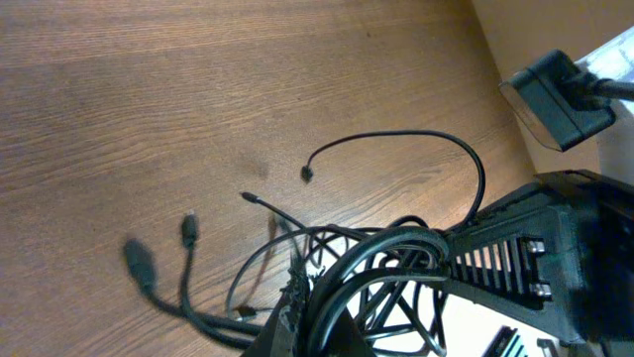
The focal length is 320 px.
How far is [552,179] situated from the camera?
15.1 centimetres

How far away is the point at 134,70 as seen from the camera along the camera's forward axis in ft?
1.07

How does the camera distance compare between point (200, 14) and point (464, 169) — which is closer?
point (200, 14)

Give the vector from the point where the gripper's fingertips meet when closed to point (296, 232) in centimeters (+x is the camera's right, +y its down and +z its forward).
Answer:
(-2.5, 3.1, 29.2)

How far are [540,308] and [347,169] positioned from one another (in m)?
0.33

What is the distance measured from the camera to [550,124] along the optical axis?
0.458ft

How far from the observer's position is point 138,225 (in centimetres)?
30.0

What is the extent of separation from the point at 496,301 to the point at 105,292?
0.30m

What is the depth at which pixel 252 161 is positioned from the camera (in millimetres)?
377

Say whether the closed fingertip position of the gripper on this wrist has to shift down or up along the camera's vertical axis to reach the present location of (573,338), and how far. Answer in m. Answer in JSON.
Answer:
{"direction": "down", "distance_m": 0.034}

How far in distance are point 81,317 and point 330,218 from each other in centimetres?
27.1

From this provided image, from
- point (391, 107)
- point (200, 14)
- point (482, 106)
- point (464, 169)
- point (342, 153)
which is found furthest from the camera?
point (482, 106)

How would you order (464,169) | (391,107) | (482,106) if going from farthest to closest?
(482,106), (464,169), (391,107)

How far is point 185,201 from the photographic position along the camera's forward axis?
0.33 m

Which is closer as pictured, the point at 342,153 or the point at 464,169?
the point at 342,153

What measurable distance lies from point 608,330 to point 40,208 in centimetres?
37.1

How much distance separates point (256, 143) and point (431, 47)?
45.6 centimetres

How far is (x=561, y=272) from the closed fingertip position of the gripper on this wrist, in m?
0.11

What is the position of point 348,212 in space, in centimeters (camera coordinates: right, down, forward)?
(4.1, 4.6, 44.0)

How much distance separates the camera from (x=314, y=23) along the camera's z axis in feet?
1.57

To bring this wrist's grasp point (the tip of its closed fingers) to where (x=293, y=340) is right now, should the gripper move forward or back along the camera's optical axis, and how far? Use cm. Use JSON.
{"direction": "back", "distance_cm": 3.5}

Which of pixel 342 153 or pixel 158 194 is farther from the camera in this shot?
pixel 342 153

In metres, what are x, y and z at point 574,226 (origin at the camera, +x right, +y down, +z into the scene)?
(0.105, 0.019, 0.130)

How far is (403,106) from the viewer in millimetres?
553

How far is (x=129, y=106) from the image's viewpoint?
316 mm

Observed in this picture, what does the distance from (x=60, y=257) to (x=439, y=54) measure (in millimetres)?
685

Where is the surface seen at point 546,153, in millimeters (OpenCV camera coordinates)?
(542, -61, 756)
